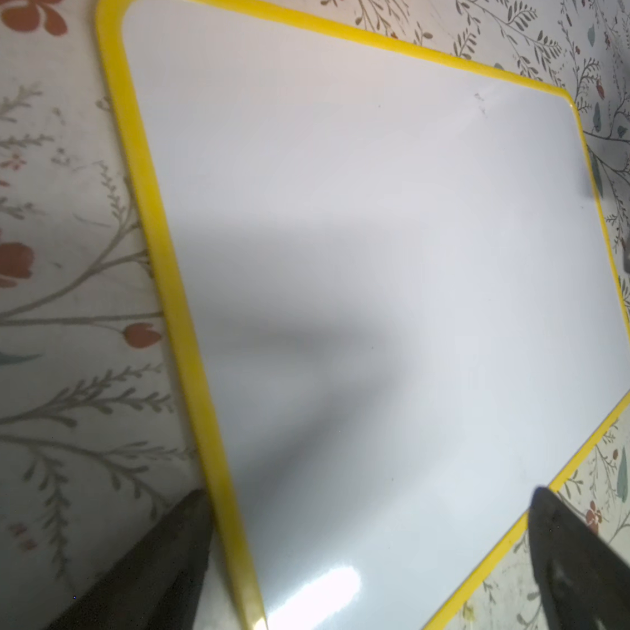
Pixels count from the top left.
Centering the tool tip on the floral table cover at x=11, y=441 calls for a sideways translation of 2.9 in to the left.
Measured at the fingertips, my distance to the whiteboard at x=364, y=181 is 4.1 in.
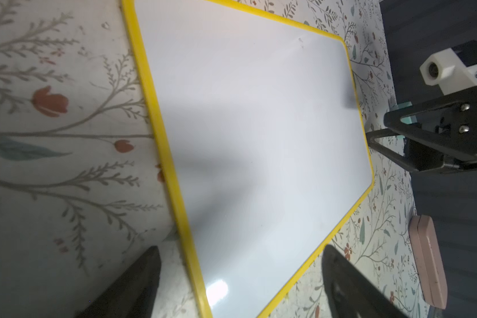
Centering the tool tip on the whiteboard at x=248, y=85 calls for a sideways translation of 0.3 in to the right.
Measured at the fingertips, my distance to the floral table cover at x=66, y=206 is 3.1 in.
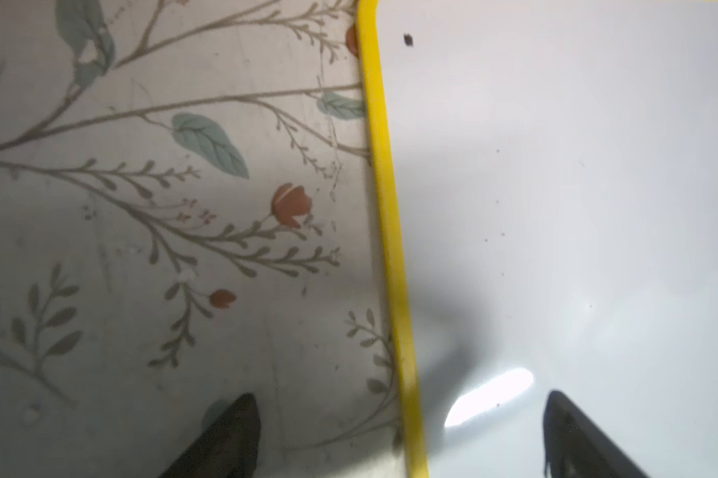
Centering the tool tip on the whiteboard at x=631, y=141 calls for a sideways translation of 3.7 in to the right.
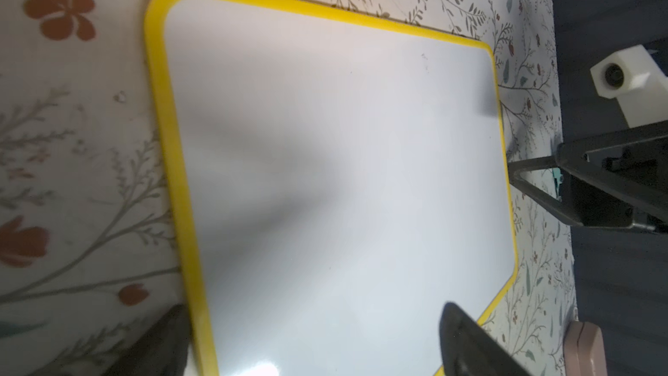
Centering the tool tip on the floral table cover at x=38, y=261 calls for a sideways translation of 2.8 in to the left.
